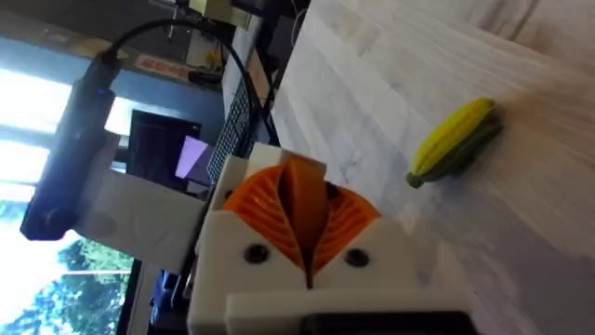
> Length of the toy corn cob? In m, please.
0.094 m.
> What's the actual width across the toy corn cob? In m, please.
0.040 m.
